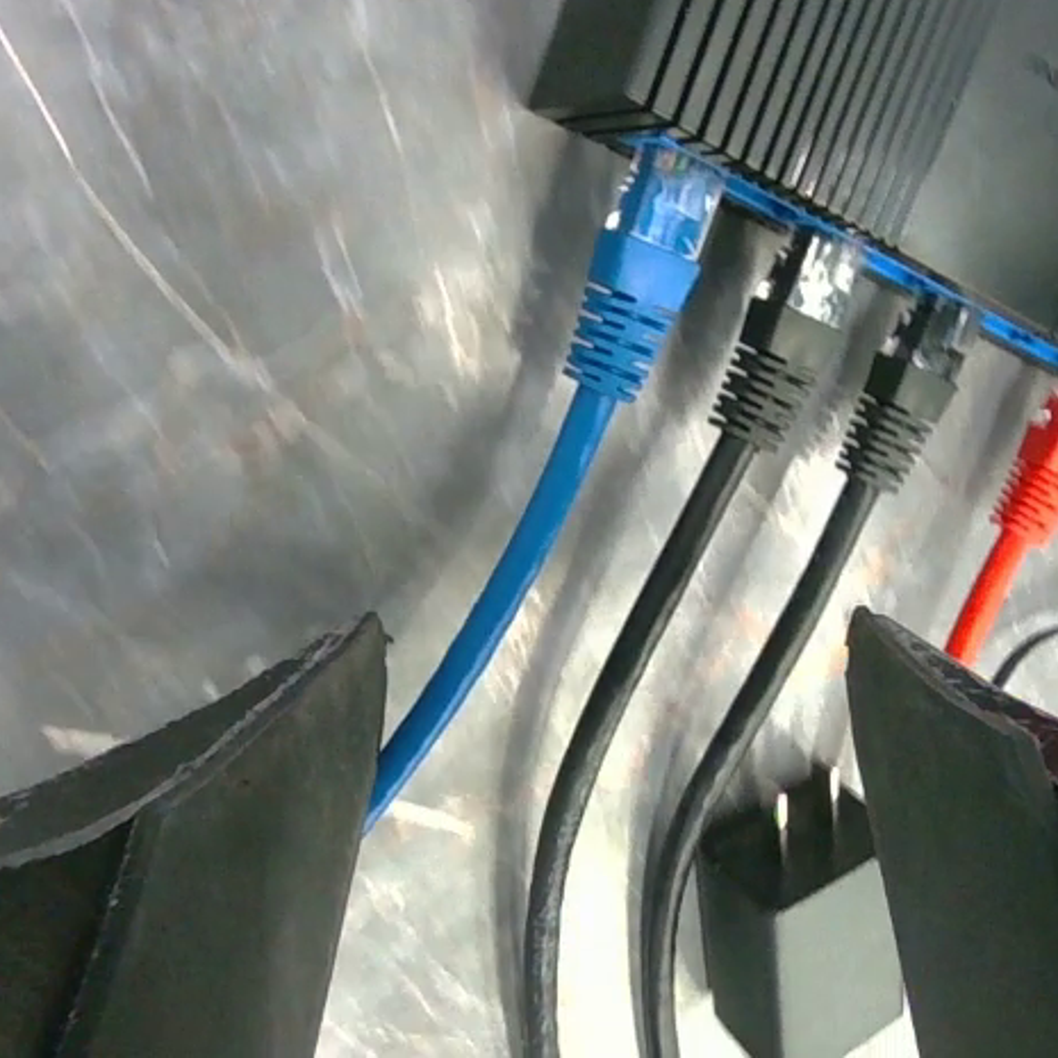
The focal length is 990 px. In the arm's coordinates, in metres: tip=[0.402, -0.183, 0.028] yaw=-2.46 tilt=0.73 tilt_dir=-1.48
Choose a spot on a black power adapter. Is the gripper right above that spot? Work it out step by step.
Black power adapter: pixel (802, 961)
Going straight down, the gripper lands at: (564, 595)
Offset right in the image ≈ 0.040 m
Offset up in the image ≈ -0.075 m
Image right, in the arm's axes = (cos(yaw), sin(yaw)) = (cos(-2.46), sin(-2.46)) = (-0.777, -0.630)
Image up, in the arm's axes = (-sin(yaw), cos(yaw)) = (0.630, -0.777)
Move = offset right × image right + offset up × image up = 0.040 × (-0.777, -0.630) + (-0.075) × (0.630, -0.777) = (-0.078, 0.033) m
Goal = tip + move = (0.402, -0.183) + (-0.078, 0.033) = (0.324, -0.150) m
Distance to move = √((-0.078)² + 0.033²) = 0.085 m
Lined up (within 0.02 m)? 0.085 ≥ 0.02, so no
